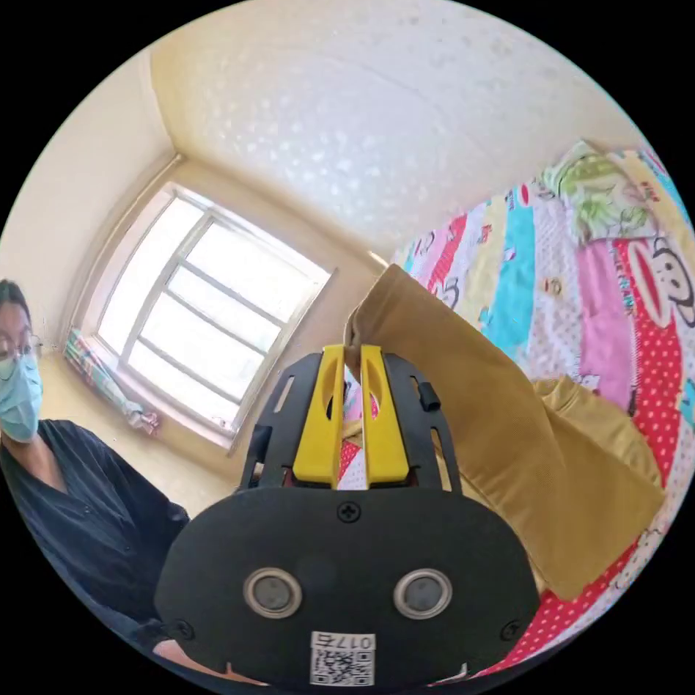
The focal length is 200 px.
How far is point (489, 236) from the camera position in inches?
22.78

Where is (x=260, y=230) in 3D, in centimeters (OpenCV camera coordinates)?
(-76.7, -104.0, 155.0)

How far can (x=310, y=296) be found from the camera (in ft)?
5.925

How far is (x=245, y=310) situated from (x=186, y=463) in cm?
160.1

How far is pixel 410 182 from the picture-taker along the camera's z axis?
2.771 ft

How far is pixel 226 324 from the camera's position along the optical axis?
1.729m

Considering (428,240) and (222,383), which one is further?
(222,383)

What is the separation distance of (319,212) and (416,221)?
0.836m

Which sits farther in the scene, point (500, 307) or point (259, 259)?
point (259, 259)

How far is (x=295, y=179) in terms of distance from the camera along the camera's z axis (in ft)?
3.952

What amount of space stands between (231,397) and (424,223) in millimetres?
2145

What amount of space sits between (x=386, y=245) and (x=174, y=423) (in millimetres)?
2454

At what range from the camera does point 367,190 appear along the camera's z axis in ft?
3.450

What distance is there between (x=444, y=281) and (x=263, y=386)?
1.554 meters

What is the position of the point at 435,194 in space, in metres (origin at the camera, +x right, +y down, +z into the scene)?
(0.455, -0.799, 0.836)

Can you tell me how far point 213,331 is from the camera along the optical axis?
1691 mm

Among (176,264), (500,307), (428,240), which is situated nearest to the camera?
(500,307)

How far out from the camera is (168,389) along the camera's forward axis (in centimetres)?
154.7

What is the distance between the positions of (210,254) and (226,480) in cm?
223.6

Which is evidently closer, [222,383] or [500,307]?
[500,307]

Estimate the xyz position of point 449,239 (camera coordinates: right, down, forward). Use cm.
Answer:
(48.7, -52.3, 83.5)

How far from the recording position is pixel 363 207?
1.217m

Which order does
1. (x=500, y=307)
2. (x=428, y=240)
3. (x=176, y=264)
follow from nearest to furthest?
(x=500, y=307) → (x=428, y=240) → (x=176, y=264)
